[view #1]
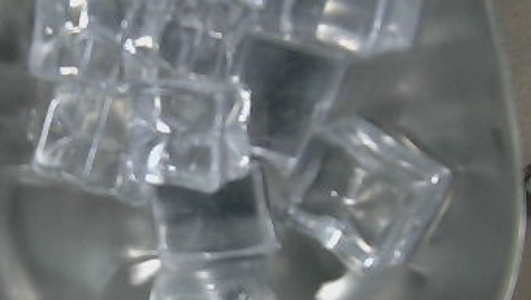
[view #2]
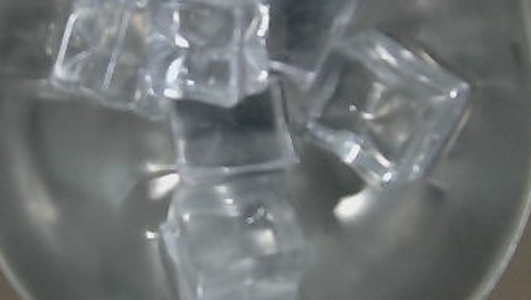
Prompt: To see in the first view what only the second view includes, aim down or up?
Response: Down.

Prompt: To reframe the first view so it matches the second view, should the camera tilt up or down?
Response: Down.

